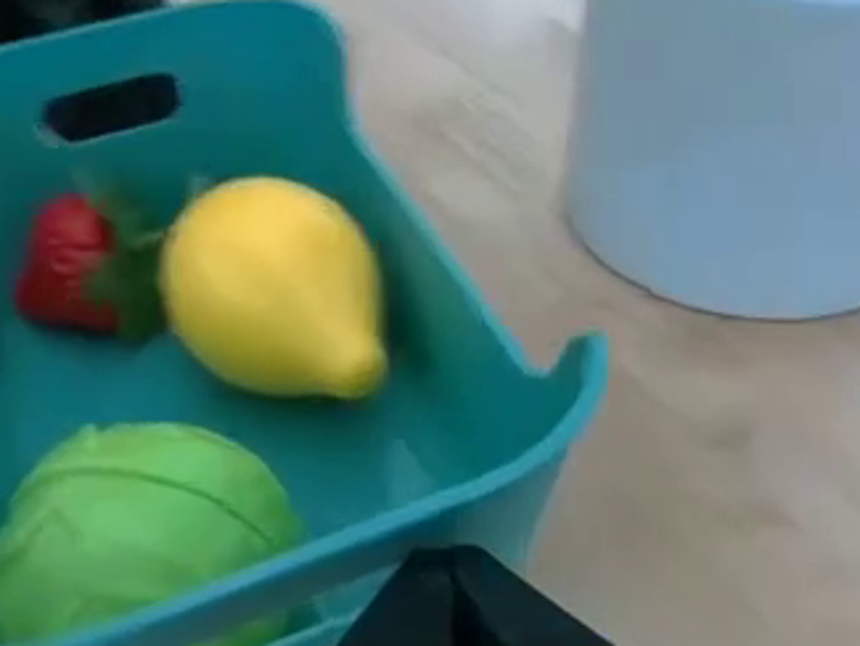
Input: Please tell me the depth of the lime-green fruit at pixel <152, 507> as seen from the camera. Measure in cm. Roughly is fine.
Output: 13 centimetres
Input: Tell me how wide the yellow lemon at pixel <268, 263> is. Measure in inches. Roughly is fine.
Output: 2 inches
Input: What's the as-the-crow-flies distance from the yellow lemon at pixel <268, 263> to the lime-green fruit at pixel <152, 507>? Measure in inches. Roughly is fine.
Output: 2 inches
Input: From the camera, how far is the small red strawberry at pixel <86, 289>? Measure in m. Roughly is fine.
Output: 0.20 metres
